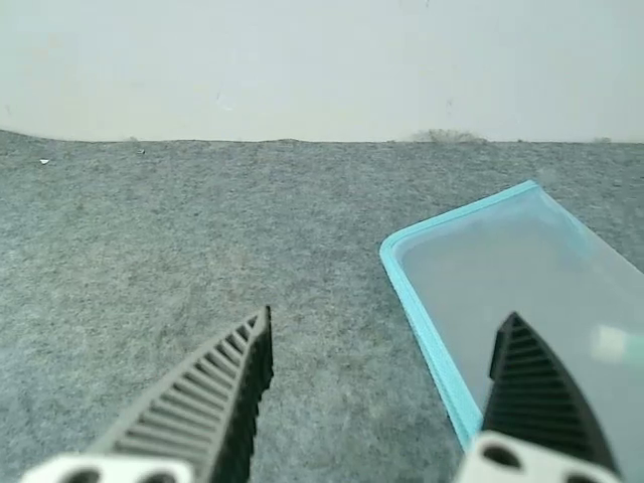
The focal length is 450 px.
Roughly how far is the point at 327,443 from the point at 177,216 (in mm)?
209

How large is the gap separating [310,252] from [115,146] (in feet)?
0.790

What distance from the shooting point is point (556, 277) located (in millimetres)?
281

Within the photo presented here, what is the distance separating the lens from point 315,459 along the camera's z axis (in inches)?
8.32

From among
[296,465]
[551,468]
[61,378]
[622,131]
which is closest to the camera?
[551,468]

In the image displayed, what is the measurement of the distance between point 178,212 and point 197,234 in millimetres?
35

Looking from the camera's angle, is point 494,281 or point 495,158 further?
point 495,158

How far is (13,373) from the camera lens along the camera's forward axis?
253 millimetres

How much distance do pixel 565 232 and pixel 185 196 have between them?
0.282m

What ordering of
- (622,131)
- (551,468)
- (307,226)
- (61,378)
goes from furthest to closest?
(622,131) > (307,226) > (61,378) > (551,468)

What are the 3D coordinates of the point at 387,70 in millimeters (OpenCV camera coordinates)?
(55, -143, 375)

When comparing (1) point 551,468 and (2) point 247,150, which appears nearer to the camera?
(1) point 551,468

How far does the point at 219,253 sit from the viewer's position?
1.036 feet

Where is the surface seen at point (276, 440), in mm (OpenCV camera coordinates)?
(-21, 94, 219)

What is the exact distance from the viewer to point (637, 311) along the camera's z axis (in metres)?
0.259

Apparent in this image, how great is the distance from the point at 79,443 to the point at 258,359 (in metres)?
0.169

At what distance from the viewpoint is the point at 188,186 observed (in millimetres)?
378

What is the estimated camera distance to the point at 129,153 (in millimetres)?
418

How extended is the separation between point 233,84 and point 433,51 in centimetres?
16.8

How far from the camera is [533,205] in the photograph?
0.326m

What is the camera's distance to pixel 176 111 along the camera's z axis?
417mm

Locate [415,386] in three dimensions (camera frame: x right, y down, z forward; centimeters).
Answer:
(4.8, 7.4, 23.4)

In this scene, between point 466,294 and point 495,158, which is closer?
point 466,294
